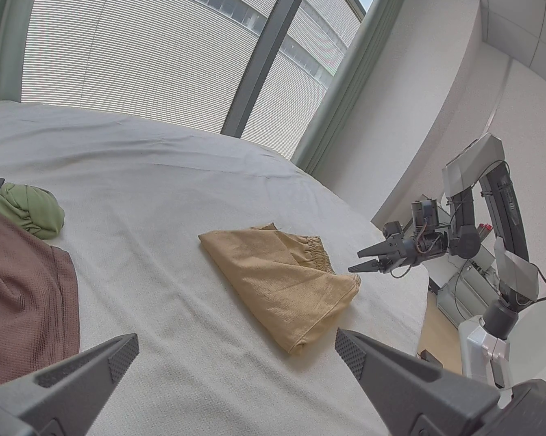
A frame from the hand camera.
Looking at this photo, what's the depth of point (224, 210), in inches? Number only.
19.6
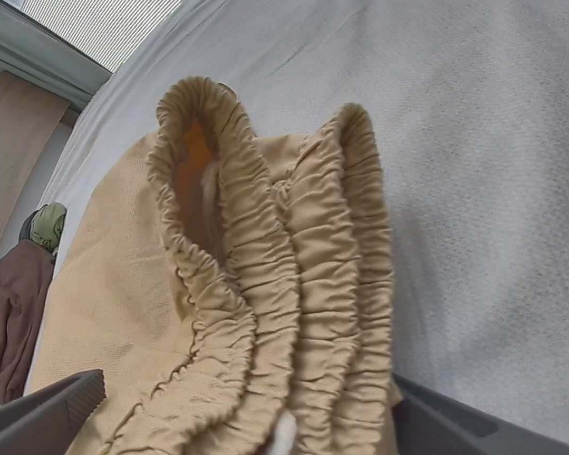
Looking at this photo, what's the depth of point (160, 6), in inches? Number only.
34.0
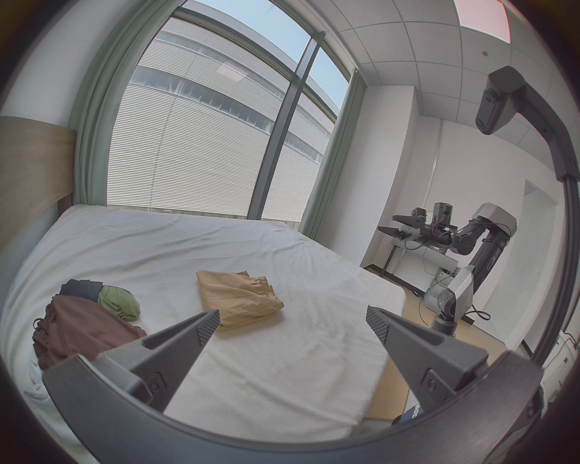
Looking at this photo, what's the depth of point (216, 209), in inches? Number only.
55.3
